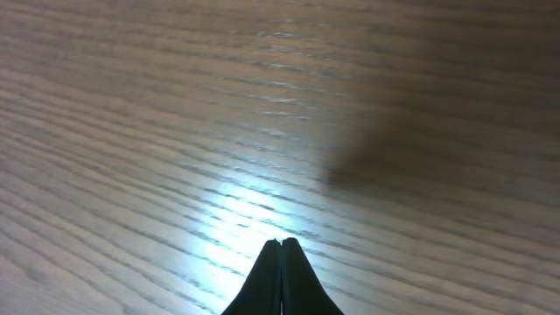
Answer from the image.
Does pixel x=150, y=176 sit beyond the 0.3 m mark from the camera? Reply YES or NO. NO
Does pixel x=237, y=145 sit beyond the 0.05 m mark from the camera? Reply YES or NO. YES
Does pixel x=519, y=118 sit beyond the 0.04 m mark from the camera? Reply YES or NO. YES
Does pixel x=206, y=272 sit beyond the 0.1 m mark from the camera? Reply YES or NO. YES
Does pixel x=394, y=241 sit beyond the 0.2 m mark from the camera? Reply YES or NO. NO
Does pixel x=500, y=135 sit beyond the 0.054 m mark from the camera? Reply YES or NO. YES
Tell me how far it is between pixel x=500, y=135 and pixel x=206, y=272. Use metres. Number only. 0.139
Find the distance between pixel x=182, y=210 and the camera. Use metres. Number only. 0.141
